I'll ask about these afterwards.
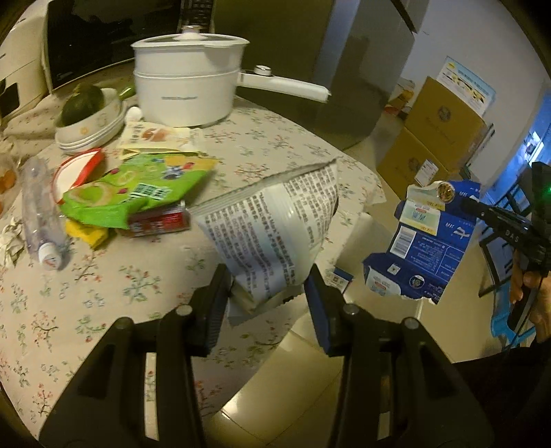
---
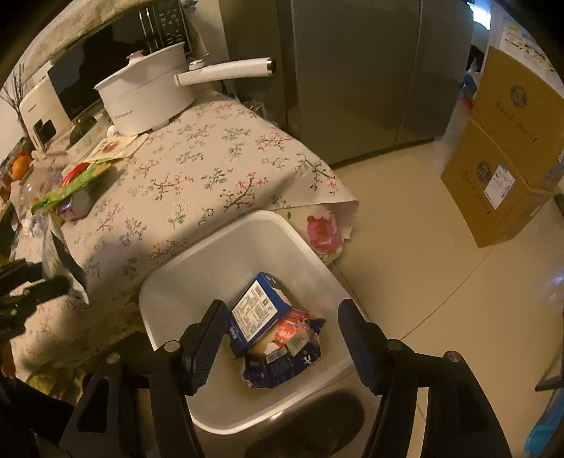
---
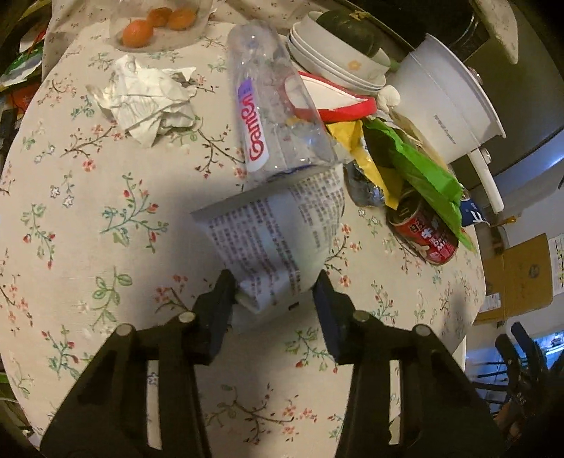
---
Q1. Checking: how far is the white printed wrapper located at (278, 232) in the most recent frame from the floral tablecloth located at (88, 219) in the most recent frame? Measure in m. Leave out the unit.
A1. 0.122

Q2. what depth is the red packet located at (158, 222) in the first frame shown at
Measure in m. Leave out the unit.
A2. 0.201

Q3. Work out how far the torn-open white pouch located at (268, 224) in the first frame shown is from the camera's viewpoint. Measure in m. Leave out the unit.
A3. 0.089

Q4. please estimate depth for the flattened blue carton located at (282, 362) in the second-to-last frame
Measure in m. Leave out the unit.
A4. 0.333

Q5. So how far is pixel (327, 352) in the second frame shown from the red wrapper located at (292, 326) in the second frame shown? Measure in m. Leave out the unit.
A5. 0.109

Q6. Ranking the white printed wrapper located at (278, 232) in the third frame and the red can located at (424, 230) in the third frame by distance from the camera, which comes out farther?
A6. red can

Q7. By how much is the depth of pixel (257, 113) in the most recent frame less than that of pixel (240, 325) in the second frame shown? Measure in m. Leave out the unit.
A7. 0.273

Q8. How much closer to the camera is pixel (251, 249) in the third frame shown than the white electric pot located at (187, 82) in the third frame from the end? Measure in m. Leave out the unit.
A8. 0.191

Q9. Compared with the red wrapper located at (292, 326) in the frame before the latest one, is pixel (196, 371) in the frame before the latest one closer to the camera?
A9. Yes

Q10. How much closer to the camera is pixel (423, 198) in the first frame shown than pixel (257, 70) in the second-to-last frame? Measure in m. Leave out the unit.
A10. 0.044

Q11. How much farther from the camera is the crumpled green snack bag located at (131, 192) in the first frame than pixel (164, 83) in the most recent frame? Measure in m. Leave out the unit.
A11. 0.088

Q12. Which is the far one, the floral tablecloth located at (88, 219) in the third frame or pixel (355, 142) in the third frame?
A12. pixel (355, 142) in the third frame

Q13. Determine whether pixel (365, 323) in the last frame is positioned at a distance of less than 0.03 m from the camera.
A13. No

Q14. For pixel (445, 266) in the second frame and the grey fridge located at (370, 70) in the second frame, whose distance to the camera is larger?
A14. pixel (445, 266) in the second frame

